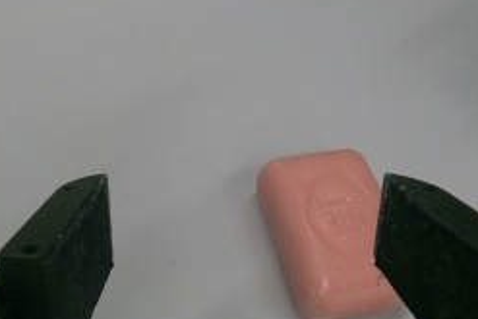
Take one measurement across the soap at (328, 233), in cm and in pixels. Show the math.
True span ~ 7.6 cm
Endpoints: (309, 153), (349, 318)
Apparent span = sqrt((349 - 309)**2 + (318 - 153)**2) = 170 px
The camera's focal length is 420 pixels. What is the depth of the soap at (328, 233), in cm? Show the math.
Depth = focal length * true span / apparent span = 420 * 7.6 / 170 = 18.8 cm
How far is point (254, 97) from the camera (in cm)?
25.9
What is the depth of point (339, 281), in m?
0.168
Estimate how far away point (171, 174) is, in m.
0.226
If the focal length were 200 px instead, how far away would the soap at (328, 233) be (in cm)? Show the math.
Depth = focal length * true span / apparent span = 200 * 7.6 / 170 = 8.9 cm
